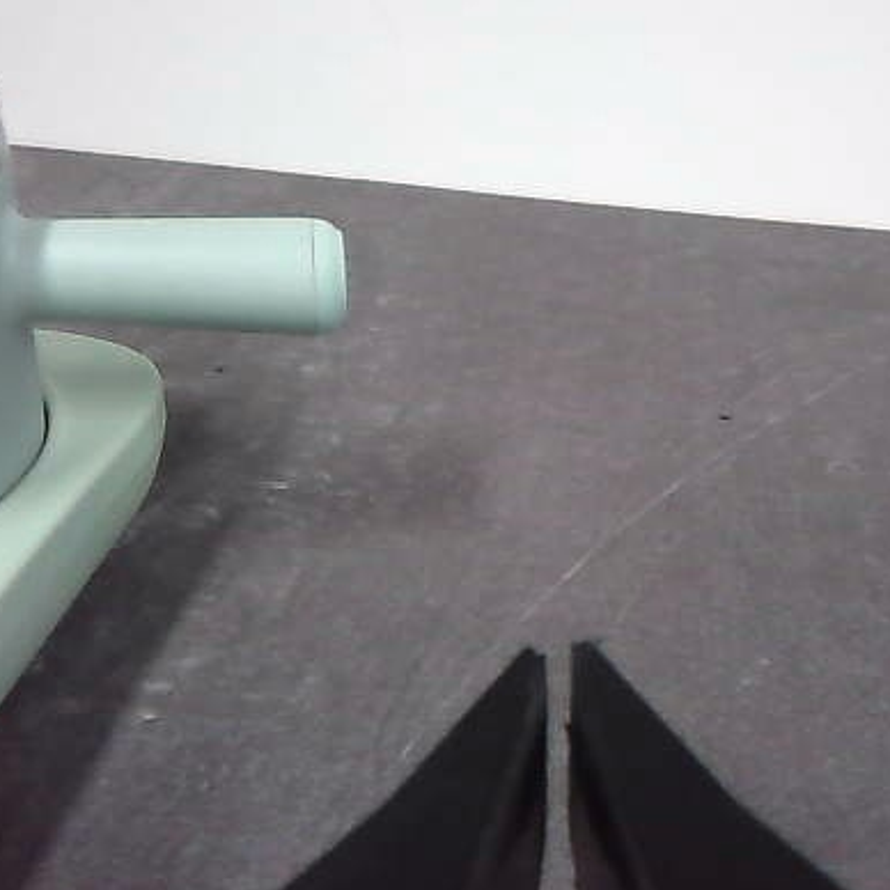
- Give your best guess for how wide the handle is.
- 0.028 m.
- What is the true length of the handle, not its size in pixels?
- 0.080 m.
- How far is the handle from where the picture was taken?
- 0.268 m.
